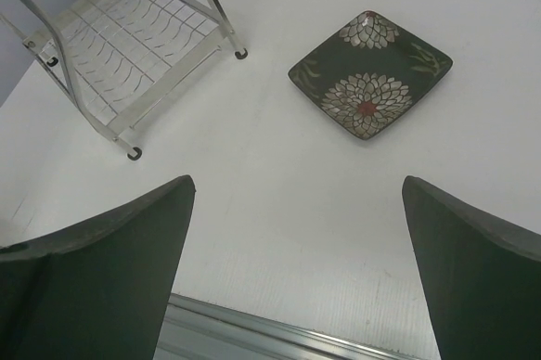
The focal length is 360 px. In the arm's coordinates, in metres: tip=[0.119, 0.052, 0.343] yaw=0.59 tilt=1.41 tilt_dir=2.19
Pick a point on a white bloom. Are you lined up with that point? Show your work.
White bloom: at (366, 102)
Where the gripper would land if lowered straight down: (356, 294)
Gap right in the image ≈ 0.036 m
Gap up in the image ≈ 0.272 m
Image right, in the arm's axes = (cos(yaw), sin(yaw)) = (cos(0.59), sin(0.59)) = (0.831, 0.556)
Image up, in the arm's axes = (-sin(yaw), cos(yaw)) = (-0.556, 0.831)
Move = gap right × image right + gap up × image up = 0.036 × (0.831, 0.556) + 0.272 × (-0.556, 0.831) = (-0.121, 0.246) m
New position = tip + move = (0.119, 0.052) + (-0.121, 0.246) = (-0.002, 0.298) m
Distance to move = √((-0.121)² + 0.246²) = 0.274 m
Lined up (within 0.02 m)? 0.274 ≥ 0.02, so no
